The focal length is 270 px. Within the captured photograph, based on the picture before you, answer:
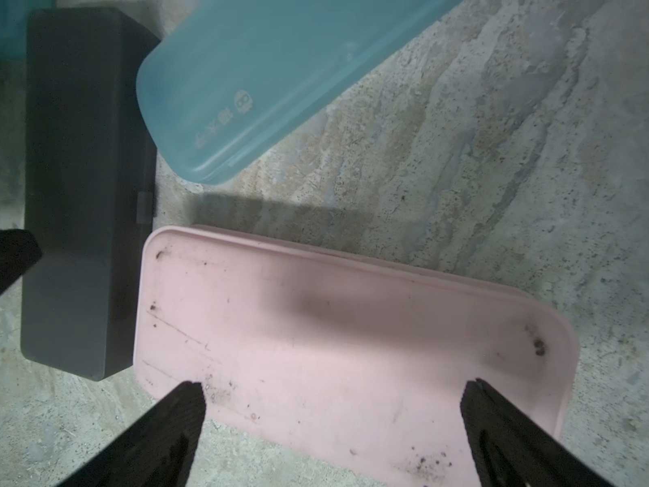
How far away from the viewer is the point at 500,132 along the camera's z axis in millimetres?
125

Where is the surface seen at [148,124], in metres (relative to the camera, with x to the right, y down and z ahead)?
(-0.098, -0.062, 0.151)

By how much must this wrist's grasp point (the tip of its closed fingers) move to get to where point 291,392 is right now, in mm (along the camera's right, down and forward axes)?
(-15, 13, 29)

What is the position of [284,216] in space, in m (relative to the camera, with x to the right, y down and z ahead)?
(-0.022, -0.014, 0.152)

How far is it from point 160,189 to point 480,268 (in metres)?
0.187

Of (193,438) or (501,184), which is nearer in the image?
(193,438)

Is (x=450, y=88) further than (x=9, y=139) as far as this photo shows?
No

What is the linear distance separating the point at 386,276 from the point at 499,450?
6.1cm

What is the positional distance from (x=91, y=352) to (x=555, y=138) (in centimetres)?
26.4

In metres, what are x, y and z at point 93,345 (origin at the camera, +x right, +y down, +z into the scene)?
(-0.136, 0.056, 0.161)

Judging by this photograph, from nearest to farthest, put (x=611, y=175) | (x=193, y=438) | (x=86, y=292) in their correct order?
(x=193, y=438)
(x=611, y=175)
(x=86, y=292)

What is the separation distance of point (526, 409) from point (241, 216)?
0.502ft

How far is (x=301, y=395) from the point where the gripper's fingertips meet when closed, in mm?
33

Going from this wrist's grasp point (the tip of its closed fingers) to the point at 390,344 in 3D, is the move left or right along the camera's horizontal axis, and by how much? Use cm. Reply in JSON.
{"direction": "right", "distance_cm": 2.7}

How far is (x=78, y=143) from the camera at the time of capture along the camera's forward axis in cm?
15.5

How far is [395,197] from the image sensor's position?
0.449 ft

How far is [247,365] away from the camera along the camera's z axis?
5.09 inches

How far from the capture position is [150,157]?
167 mm

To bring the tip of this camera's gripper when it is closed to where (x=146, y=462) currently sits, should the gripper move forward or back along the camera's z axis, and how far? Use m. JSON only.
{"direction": "back", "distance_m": 0.023}

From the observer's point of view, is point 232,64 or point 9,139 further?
point 9,139

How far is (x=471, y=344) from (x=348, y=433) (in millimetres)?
63

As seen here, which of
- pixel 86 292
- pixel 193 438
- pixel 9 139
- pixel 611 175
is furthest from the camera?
pixel 9 139

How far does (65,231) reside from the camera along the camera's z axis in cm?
16.1

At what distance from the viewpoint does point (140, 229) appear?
16.9 cm

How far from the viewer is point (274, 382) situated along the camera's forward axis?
126 millimetres

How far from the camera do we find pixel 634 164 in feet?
0.376

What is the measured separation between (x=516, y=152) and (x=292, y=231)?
113mm
